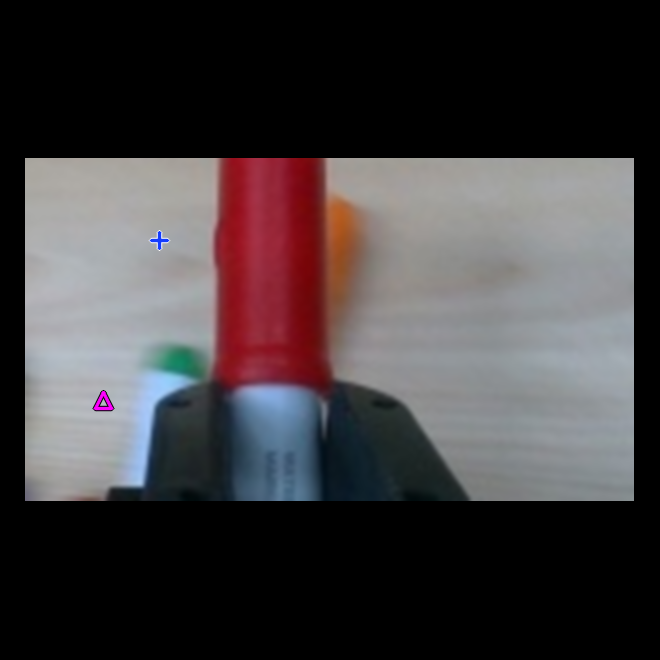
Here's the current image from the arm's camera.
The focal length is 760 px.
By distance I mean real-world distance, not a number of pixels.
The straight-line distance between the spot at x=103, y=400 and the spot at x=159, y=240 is 51 mm.
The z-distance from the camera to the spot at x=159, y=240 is 220 mm.
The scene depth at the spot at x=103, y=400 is 201 mm.
